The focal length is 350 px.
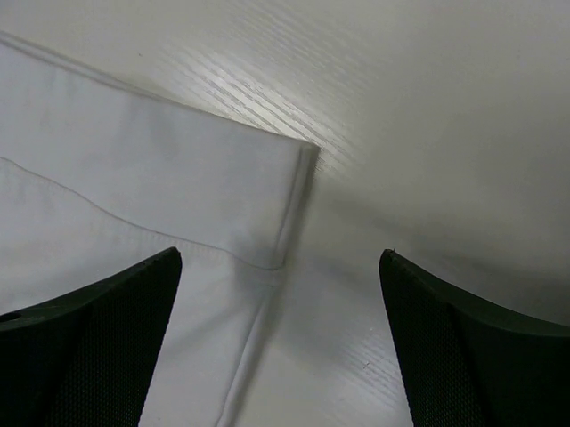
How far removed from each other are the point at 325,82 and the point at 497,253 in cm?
10.7

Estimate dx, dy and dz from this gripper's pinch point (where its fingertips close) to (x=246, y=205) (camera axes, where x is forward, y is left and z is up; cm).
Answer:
(3.1, 1.8, 2.2)

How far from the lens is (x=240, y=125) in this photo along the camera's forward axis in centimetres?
17.4

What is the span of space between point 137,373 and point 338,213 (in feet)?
0.342

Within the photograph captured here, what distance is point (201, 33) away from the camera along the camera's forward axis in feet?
0.561

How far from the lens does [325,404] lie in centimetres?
18.9

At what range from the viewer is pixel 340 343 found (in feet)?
0.589

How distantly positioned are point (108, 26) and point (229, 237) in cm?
13.1

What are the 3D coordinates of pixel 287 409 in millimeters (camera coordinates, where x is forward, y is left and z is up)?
(197, 3, -113)

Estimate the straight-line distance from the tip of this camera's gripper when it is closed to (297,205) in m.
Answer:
0.033

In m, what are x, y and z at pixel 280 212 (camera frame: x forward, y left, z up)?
(0.175, 0.006, -0.001)

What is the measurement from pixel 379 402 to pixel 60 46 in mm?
262

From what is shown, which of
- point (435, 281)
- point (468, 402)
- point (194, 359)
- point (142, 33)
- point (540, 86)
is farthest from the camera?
point (194, 359)

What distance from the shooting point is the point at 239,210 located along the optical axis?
0.595 ft

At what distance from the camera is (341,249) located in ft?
0.558

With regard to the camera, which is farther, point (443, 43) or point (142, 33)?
point (142, 33)

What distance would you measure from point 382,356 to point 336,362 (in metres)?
0.025

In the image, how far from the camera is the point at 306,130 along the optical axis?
165mm

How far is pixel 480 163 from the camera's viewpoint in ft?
0.478

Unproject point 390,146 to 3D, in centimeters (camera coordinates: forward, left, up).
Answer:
(15.5, -4.3, 2.9)

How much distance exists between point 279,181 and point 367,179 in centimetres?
4.3

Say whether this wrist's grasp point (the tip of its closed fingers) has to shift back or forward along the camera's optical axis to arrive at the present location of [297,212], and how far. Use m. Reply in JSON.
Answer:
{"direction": "forward", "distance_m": 0.024}

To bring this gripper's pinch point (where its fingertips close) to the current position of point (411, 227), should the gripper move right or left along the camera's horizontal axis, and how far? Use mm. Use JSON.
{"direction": "right", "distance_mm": 60}

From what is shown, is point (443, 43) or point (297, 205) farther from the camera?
point (297, 205)

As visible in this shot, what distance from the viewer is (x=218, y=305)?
0.642 feet

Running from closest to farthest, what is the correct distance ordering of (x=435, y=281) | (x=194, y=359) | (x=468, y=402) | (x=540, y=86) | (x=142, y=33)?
1. (x=468, y=402)
2. (x=435, y=281)
3. (x=540, y=86)
4. (x=142, y=33)
5. (x=194, y=359)

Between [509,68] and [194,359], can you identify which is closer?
[509,68]
